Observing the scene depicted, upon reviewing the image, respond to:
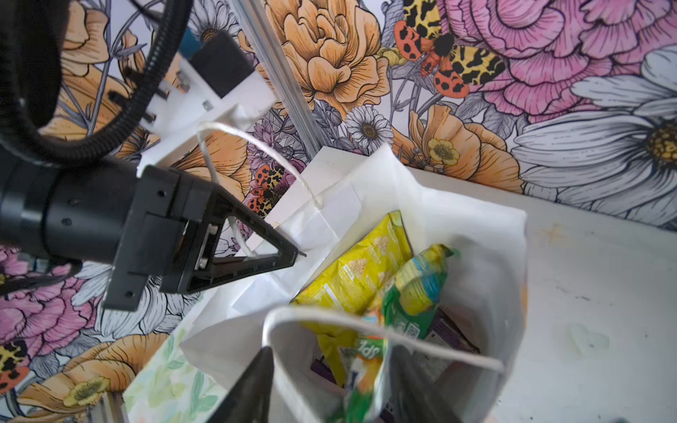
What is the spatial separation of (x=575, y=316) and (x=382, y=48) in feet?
1.385

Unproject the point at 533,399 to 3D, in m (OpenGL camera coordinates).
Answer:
(0.228, -0.188, -0.268)

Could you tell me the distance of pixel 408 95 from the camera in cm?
38.7

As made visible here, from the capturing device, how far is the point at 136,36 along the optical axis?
35.1cm

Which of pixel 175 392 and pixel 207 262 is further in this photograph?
pixel 175 392

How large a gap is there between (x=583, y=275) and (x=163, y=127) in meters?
0.476

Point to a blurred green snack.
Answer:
[369, 366]

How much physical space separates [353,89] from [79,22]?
39.6 centimetres

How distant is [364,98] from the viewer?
0.448m

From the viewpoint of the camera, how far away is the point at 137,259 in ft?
0.407

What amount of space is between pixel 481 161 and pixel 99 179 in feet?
1.530

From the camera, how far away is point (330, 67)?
44.1 cm

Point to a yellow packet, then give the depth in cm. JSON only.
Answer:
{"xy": [359, 270], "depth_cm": 21.1}

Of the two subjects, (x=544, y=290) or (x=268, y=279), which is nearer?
(x=268, y=279)

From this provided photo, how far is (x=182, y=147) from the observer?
0.138 meters

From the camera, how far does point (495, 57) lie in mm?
280

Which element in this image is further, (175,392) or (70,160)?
(175,392)

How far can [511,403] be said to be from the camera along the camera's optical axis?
10.70 inches

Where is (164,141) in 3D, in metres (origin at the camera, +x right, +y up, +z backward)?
(-0.095, 0.042, -0.134)
